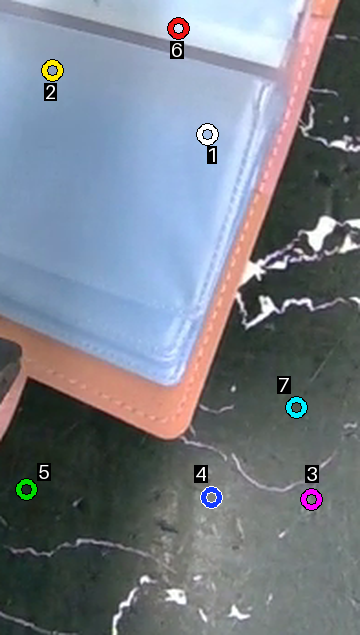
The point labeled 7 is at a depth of 18.0 cm.
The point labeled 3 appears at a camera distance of 17.9 cm.
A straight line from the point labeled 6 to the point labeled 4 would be 10.6 cm long.
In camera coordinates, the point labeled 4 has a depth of 18.4 cm.
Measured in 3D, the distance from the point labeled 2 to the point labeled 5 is 10.1 cm.
